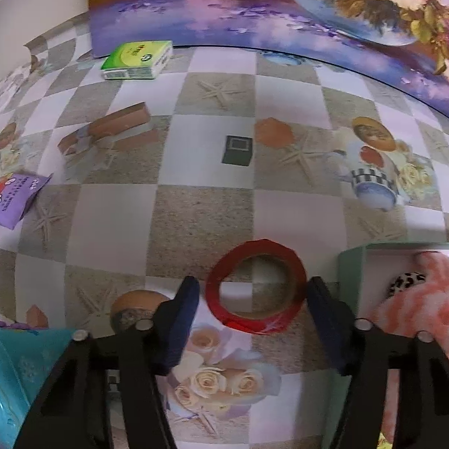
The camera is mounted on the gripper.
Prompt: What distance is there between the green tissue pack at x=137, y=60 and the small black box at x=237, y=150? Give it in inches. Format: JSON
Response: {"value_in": 5.5}

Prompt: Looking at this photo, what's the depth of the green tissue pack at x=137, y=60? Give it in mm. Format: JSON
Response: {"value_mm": 152}

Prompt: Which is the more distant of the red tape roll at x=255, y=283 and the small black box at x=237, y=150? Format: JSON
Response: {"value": "small black box"}

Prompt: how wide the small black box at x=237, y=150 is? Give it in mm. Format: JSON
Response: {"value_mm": 20}

